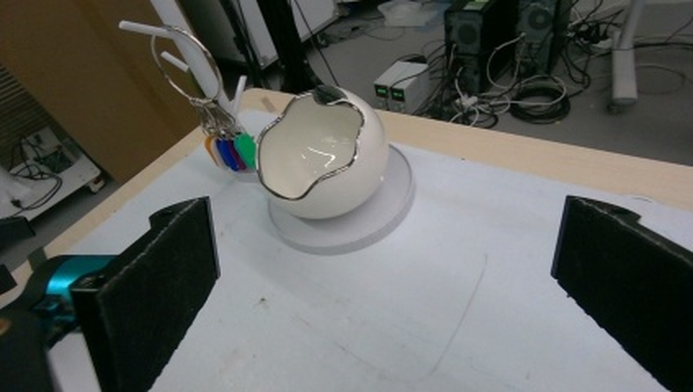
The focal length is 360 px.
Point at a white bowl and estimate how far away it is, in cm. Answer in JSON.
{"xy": [324, 147], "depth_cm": 39.8}
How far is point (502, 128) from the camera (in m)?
1.381
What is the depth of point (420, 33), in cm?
215.3
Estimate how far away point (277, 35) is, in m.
1.330
